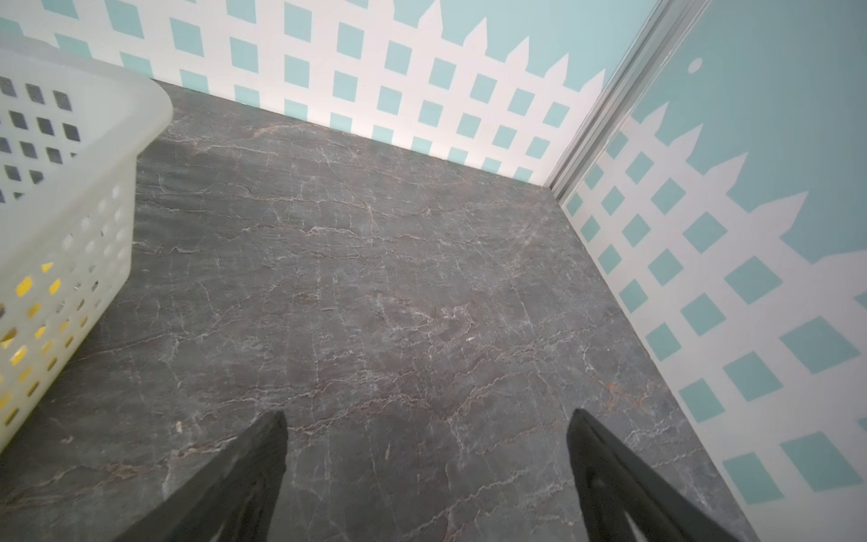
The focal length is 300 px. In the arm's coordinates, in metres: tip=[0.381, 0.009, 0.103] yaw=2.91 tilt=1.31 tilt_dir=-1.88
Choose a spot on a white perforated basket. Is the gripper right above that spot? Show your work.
White perforated basket: pixel (82, 111)
Going straight down, the gripper lands at: (369, 504)
Offset right in the image ≈ -0.176 m
Offset up in the image ≈ 0.122 m
Image right, in the arm's axes = (cos(yaw), sin(yaw)) = (cos(2.91), sin(2.91)) = (-0.973, 0.230)
Image up, in the arm's axes = (-sin(yaw), cos(yaw)) = (-0.230, -0.973)
Move = offset right × image right + offset up × image up = -0.176 × (-0.973, 0.230) + 0.122 × (-0.230, -0.973) = (0.143, -0.159) m
Target = tip + move = (0.381, 0.009) + (0.143, -0.159) = (0.524, -0.150) m
Distance to move = √(0.143² + (-0.159)²) = 0.214 m
Lined up (within 0.02 m)? 0.214 ≥ 0.02, so no
